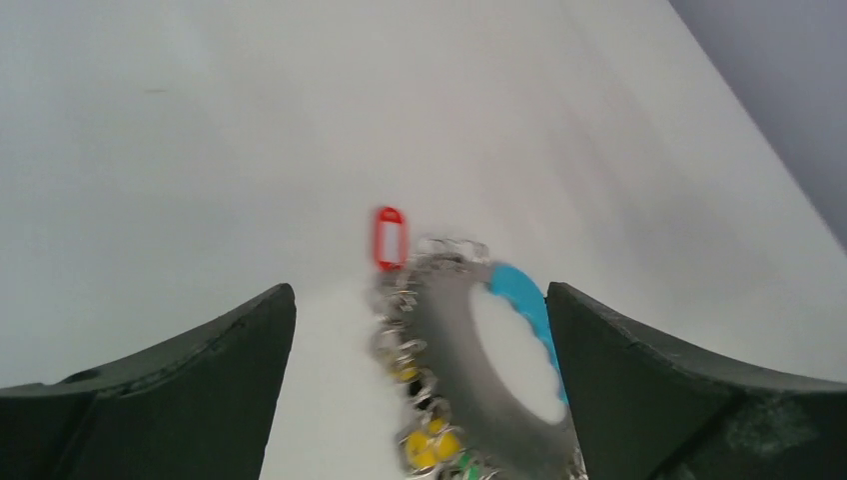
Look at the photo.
The Euclidean distance from the gripper fingertips to the red-tagged key is 0.160 m.
